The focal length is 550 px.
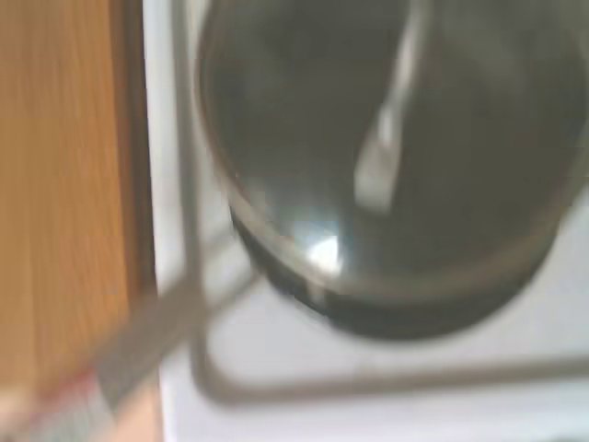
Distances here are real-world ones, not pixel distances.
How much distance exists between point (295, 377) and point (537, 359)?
13.3 cm

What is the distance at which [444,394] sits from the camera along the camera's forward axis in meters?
0.30

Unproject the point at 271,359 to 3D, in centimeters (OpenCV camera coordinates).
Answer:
(-1.7, 7.5, 30.6)

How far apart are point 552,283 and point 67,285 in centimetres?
26.7

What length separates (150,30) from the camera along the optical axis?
315 millimetres

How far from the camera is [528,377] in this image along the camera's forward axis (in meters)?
0.30

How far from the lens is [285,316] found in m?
0.31

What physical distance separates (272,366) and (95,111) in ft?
0.56

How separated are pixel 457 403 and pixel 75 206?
23.3 centimetres

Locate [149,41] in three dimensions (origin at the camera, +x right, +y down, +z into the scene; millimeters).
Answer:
(-86, -103, 314)

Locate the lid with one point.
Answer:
(386, 157)

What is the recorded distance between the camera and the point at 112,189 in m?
0.30

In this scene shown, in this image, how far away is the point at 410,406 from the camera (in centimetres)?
29.9

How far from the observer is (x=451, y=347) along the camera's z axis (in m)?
0.31

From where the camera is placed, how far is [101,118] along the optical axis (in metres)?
0.31
